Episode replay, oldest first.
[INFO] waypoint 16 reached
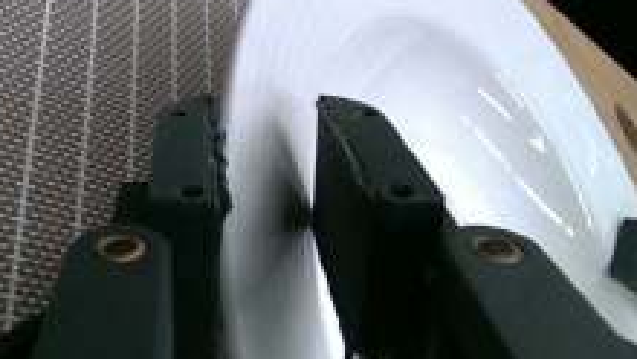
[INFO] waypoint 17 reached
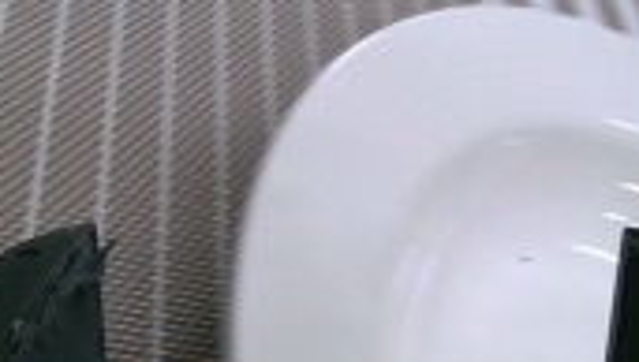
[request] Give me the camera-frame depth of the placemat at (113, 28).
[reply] 19.1 centimeters
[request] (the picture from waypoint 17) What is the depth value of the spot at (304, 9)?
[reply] 22.3 centimeters
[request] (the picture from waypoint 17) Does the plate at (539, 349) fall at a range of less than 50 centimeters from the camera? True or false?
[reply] true
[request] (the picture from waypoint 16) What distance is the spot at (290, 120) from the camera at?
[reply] 11.4 centimeters
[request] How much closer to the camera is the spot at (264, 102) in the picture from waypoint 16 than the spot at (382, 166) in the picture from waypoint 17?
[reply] 5.6 centimeters
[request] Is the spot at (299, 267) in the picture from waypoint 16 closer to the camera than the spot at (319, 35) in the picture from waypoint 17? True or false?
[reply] true
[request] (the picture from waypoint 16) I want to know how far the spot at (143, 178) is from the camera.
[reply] 14.9 centimeters
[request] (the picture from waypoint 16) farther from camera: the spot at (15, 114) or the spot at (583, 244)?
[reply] the spot at (583, 244)
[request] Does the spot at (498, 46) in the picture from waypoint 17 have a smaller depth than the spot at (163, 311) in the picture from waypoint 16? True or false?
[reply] false
